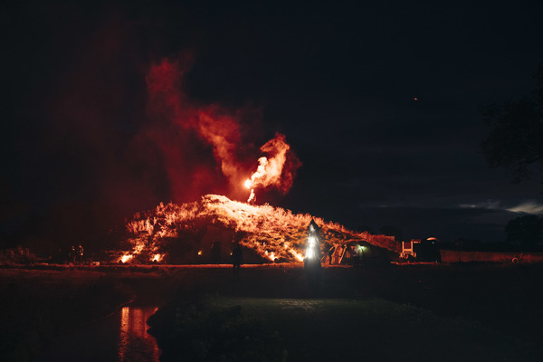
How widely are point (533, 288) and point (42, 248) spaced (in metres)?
68.5

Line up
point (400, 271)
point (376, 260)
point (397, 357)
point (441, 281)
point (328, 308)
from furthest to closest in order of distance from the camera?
point (376, 260), point (400, 271), point (441, 281), point (328, 308), point (397, 357)

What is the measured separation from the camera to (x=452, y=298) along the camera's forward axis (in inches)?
1133

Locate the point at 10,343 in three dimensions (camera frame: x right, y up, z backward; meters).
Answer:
(-10.27, -6.39, -19.09)

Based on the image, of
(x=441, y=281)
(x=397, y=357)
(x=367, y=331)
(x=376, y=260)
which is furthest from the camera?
(x=376, y=260)

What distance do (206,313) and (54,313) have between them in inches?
399

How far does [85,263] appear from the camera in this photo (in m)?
53.1

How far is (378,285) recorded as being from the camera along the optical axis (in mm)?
32969

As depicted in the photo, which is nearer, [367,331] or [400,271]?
[367,331]

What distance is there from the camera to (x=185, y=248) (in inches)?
2285

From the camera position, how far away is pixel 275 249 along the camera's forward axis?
5794 centimetres

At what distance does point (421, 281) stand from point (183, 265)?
2657 cm

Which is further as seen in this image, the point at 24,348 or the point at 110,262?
the point at 110,262

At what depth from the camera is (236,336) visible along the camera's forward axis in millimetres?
17406

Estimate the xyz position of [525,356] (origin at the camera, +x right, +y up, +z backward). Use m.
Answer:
(7.58, -5.23, -14.49)

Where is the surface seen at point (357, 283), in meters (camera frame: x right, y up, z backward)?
(6.00, -7.21, -34.06)

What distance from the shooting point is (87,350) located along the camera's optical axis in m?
21.1

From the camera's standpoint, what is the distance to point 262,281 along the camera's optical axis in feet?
117

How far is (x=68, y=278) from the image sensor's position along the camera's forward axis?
3891cm

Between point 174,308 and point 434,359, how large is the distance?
1723 cm

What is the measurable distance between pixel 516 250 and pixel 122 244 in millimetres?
60145

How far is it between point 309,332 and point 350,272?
73.7ft
